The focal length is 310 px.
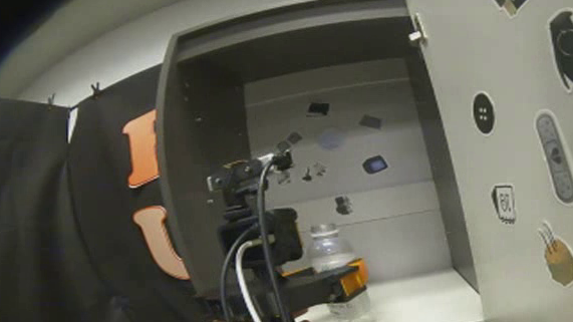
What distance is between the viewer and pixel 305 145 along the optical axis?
0.758m

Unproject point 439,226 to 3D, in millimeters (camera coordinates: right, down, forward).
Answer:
(369, 177, 655)

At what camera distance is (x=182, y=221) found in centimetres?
44.1

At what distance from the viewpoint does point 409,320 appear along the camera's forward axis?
0.400 m

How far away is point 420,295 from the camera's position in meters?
0.496

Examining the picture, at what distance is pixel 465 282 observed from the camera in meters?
0.492

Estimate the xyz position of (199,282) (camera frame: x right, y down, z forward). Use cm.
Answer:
(-15.2, 18.8, 41.7)

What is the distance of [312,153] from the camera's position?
0.752 metres

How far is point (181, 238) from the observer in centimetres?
42.6

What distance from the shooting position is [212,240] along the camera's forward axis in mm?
498

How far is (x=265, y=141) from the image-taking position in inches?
30.82
